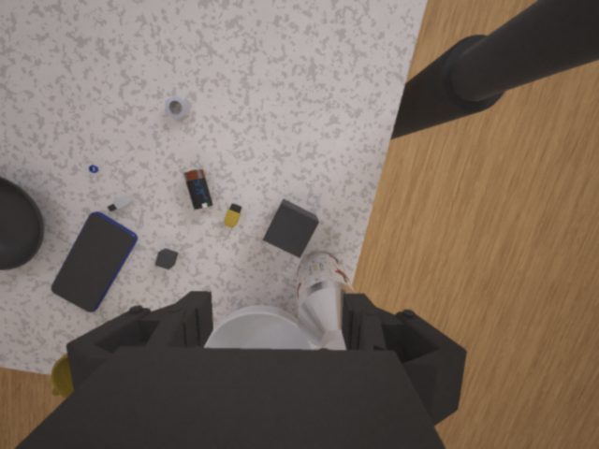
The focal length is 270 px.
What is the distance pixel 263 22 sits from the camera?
1.082ft

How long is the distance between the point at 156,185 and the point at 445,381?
389 mm

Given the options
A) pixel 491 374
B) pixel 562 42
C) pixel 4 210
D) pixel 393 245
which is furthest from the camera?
pixel 491 374

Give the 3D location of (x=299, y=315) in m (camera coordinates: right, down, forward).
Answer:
(0.000, 0.093, 0.270)

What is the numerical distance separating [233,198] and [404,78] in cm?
27.8

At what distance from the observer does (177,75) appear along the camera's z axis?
0.340m

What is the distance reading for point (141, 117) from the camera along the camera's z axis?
350 mm

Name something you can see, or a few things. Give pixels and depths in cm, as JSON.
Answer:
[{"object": "battery", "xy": [197, 189], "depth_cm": 34.5}, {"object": "nut", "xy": [171, 105], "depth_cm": 34.0}, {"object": "bottle", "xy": [322, 298], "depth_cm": 26.0}, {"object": "cube", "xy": [291, 228], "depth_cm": 32.9}, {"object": "plug", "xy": [232, 215], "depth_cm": 36.4}]

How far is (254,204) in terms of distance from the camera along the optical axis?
375 mm

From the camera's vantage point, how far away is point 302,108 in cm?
35.0

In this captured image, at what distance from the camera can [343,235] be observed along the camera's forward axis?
0.386 meters

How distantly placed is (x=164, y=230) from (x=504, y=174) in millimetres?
1255

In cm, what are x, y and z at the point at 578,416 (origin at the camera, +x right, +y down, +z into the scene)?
(139.4, 95.9, 132.4)

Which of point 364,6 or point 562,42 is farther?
point 364,6

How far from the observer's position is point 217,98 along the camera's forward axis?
1.137ft

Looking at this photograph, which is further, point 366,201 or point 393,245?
point 393,245

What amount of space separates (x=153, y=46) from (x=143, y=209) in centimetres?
20.9

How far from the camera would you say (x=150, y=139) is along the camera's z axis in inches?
14.00
